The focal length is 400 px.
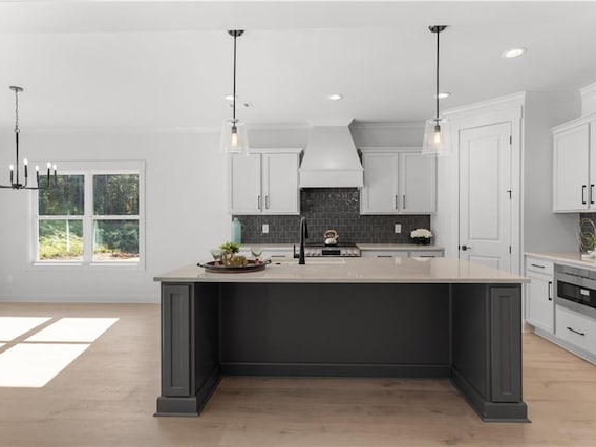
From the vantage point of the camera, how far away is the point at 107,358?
12.1 feet

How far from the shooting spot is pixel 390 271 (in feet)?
8.97

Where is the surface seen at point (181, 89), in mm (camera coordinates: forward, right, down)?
(4368, -1254, -1436)

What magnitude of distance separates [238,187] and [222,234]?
826mm

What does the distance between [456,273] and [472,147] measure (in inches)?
110

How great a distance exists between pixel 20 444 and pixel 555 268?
4.39 m

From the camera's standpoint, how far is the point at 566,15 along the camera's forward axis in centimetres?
228

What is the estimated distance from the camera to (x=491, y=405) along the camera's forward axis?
2476mm

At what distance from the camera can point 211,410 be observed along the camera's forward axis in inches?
105

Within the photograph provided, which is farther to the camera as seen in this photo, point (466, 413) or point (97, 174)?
point (97, 174)

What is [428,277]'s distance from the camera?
2.41 meters

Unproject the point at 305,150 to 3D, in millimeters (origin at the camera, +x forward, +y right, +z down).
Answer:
(5499, 109, -991)

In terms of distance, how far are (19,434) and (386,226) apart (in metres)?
4.71

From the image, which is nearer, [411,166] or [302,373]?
[302,373]

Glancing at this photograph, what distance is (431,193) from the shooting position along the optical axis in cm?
551

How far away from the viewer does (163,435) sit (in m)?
2.37

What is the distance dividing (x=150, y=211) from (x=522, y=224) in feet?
16.3

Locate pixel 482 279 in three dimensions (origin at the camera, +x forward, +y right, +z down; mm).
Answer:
(2371, 1088, 332)

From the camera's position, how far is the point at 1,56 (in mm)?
3494

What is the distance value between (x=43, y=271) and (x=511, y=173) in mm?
6591

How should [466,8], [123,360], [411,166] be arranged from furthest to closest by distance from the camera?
[411,166] → [123,360] → [466,8]

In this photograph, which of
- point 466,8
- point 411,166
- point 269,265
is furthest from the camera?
point 411,166

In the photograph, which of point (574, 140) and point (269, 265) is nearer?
point (269, 265)
